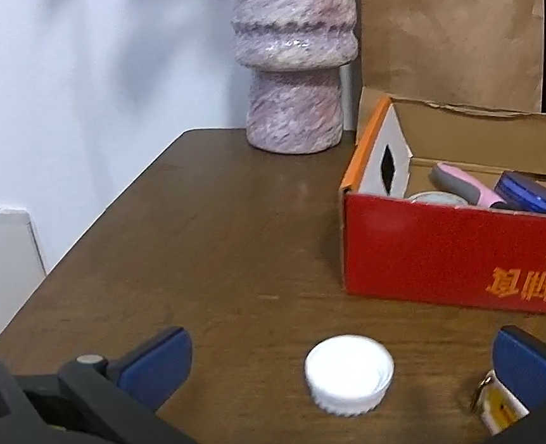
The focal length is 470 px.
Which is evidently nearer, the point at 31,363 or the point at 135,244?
the point at 31,363

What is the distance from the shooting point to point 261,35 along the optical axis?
1.392ft

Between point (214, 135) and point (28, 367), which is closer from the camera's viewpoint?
point (28, 367)

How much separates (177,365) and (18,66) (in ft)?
2.209

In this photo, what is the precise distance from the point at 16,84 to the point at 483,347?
0.715 metres

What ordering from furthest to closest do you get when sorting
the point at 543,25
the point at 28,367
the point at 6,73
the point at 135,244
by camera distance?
1. the point at 6,73
2. the point at 543,25
3. the point at 135,244
4. the point at 28,367

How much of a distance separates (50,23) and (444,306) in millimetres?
628

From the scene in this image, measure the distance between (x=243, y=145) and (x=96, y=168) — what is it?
286 mm

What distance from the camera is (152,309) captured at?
28.1 centimetres

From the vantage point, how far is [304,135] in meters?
0.477

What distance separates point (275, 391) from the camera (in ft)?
0.720

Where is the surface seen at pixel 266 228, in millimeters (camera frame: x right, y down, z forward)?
(-5, 5, 358)

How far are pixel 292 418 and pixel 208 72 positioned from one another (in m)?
0.474

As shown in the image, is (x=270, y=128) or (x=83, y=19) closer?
(x=270, y=128)

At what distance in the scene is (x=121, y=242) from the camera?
1.153ft

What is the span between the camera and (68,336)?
0.855ft

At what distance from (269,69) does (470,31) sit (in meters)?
0.210

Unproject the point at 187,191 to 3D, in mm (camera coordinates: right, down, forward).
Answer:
(-78, -27, 424)

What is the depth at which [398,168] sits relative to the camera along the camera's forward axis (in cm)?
38.4

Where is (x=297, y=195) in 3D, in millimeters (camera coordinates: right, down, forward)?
(21, -23, 406)

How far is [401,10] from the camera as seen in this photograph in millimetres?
448

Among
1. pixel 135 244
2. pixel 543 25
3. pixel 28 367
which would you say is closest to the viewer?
pixel 28 367

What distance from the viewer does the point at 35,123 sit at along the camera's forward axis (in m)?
0.665
